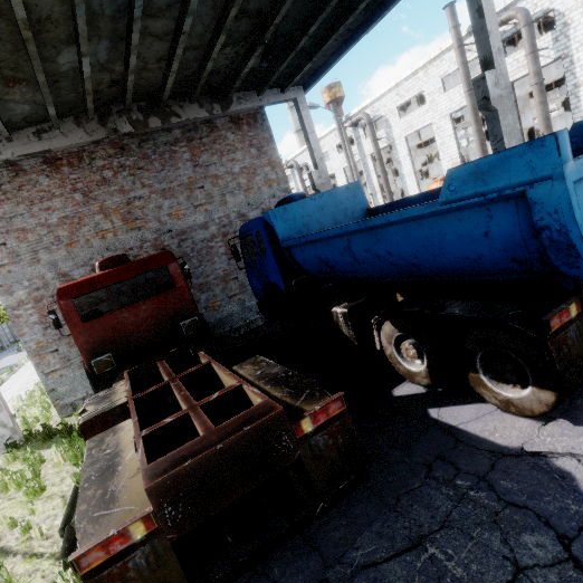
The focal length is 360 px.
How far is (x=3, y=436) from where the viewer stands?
9459mm

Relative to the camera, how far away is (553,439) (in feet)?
13.9

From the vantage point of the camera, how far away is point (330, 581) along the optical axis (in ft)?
11.0

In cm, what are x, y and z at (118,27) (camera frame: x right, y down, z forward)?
(-379, -575, 772)

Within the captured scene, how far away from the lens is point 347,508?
13.7ft

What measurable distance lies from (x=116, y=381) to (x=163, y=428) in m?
4.33

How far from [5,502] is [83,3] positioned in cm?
965

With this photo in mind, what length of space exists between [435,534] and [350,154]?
25.7 metres

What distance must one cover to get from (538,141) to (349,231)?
3.05 m

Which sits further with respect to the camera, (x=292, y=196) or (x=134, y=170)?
(x=134, y=170)

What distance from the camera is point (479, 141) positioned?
85.4ft

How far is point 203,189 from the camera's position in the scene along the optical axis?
1285cm

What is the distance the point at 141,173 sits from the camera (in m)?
11.8

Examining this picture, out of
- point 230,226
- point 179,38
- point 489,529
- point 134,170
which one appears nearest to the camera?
point 489,529

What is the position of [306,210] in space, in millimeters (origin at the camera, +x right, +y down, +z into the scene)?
(329, -1960, 8800)

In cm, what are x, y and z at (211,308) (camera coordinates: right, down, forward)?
(-300, 65, 1301)

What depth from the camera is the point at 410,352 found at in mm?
6108

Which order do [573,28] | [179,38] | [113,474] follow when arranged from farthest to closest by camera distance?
[573,28] → [179,38] → [113,474]

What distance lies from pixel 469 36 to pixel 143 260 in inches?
1106

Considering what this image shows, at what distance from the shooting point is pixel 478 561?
10.5ft

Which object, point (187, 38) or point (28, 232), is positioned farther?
point (28, 232)

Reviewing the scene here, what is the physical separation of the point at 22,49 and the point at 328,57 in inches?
354
